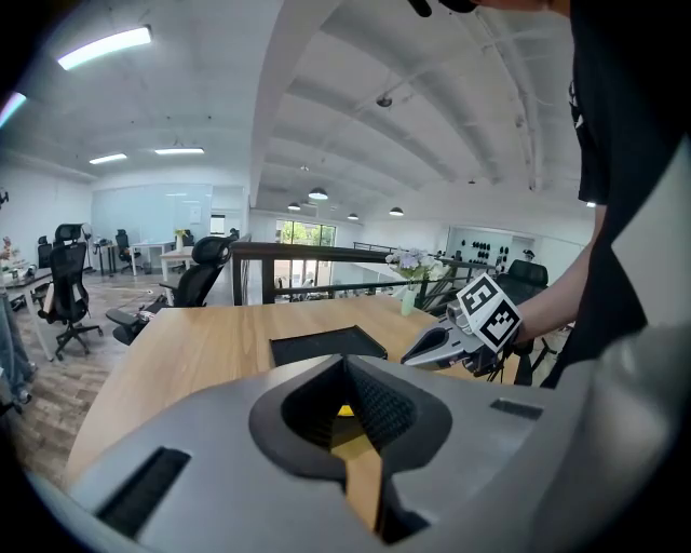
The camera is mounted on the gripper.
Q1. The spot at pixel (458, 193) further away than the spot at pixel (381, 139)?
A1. Yes

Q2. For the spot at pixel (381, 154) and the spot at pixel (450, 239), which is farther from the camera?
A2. The spot at pixel (450, 239)

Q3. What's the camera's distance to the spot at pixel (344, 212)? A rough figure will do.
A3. Around 22 ft

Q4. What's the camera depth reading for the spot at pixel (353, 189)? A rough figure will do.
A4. Around 20 ft

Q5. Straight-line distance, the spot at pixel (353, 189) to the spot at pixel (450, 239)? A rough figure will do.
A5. Around 15 ft

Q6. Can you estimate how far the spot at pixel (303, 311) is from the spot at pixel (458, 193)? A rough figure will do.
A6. Around 21 ft

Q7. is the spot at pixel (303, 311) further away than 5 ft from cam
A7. No

